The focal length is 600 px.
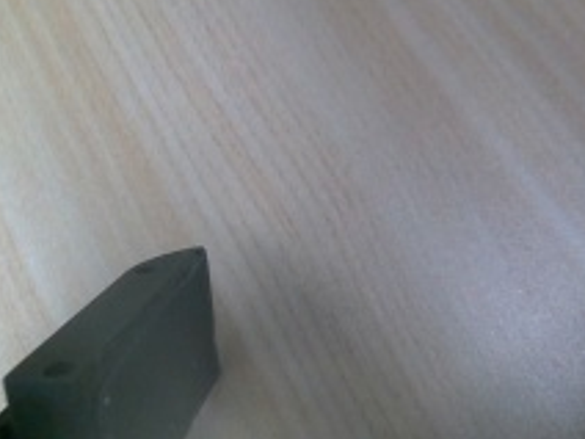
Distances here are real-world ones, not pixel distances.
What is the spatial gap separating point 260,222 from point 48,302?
0.04 m

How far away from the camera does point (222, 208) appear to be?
11.2cm

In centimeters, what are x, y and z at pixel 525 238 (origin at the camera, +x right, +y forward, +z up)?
(4.1, 10.0, -0.3)

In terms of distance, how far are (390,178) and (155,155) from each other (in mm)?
44

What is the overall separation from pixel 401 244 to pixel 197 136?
0.04 meters

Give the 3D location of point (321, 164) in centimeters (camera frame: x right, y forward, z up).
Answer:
(0.6, 11.0, 1.0)

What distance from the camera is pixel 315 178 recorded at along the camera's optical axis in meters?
0.11

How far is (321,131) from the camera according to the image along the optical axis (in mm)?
112

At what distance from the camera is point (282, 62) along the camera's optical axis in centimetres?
11.7

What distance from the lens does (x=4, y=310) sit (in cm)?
11.5

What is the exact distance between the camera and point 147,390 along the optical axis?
0.07m

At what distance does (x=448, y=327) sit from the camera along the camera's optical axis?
0.10 m

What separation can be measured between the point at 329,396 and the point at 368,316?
0.01m

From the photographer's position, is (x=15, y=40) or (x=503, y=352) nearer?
(x=503, y=352)

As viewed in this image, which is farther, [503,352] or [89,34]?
[89,34]

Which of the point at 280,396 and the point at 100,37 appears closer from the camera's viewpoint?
the point at 280,396

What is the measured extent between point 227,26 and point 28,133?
0.139 ft

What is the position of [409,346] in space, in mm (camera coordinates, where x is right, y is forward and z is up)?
(20, 100, -22)

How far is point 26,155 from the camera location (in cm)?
12.2

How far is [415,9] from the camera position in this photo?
114 mm

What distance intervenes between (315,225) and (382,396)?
0.105ft
